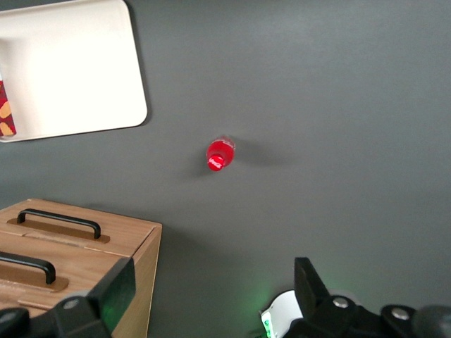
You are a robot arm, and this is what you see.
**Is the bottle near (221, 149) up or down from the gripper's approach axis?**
up

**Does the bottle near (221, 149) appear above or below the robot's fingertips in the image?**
above

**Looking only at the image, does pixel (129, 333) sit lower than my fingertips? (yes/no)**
yes

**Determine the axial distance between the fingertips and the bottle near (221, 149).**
approx. 340mm

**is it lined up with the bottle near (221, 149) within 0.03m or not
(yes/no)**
no

